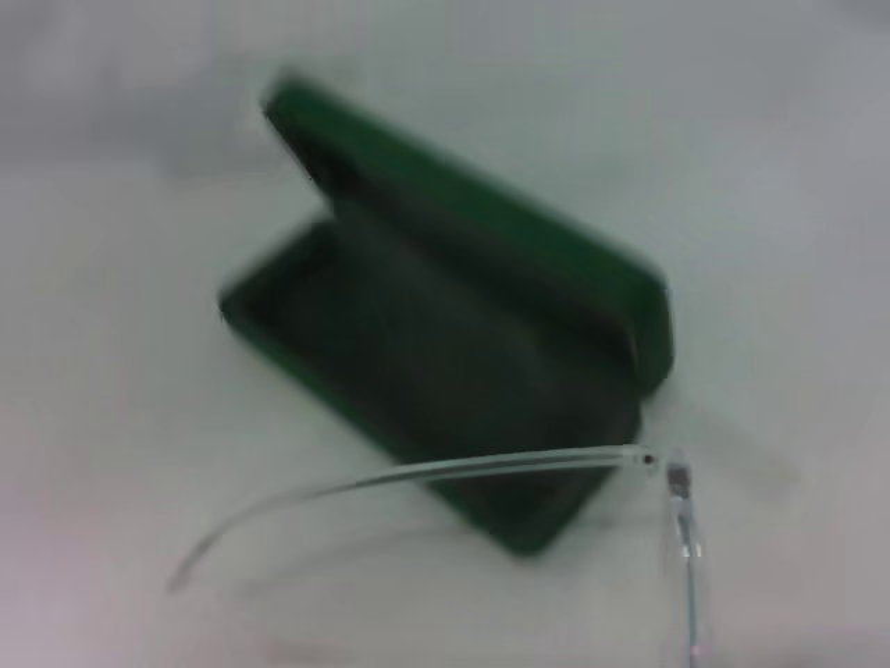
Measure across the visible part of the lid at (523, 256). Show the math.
True size ≈ 16.2 cm
Opposite edges: (266, 104), (673, 346)
Apparent size = sqrt((673 - 266)^2 + (346 - 104)^2) = 474 px
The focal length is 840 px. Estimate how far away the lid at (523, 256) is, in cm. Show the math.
Depth = focal length * true size / apparent size = 840 * 16.2 / 474 = 28.7 cm
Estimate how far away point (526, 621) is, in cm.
25.8
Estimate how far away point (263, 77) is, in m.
0.437
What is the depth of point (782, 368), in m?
0.309
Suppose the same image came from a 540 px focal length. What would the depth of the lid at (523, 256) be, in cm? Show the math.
Depth = focal length * true size / apparent size = 540 * 16.2 / 474 = 18.5 cm
